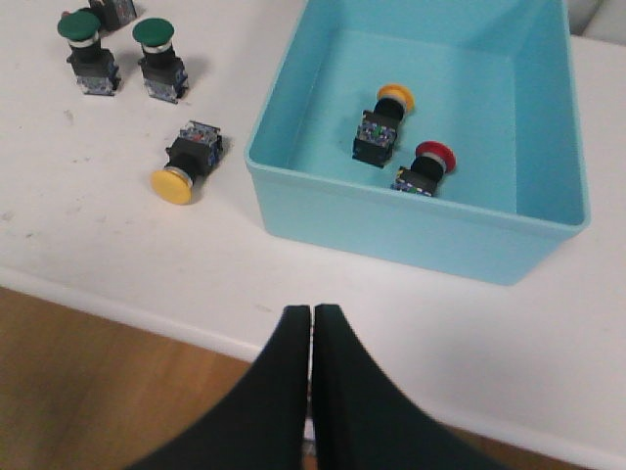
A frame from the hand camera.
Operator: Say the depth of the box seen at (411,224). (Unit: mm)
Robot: I'd estimate 355 millimetres.
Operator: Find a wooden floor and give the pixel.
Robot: (89,382)
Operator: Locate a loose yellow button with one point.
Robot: (185,163)
